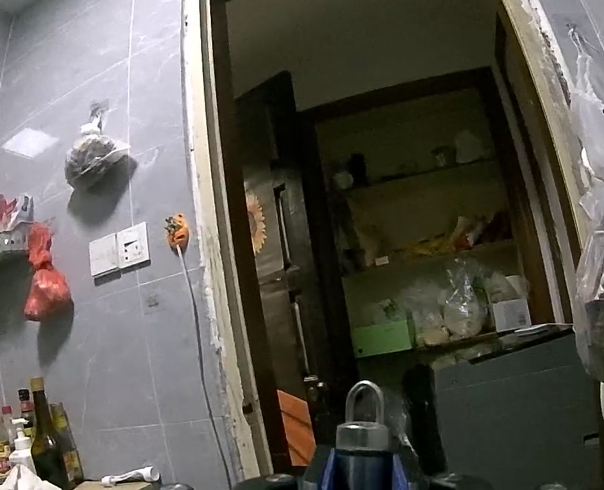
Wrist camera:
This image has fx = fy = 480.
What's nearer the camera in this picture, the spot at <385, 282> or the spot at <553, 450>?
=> spot at <553, 450>
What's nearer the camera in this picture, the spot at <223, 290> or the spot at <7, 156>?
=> spot at <223, 290>
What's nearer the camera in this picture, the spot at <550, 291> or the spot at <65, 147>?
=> spot at <65, 147>
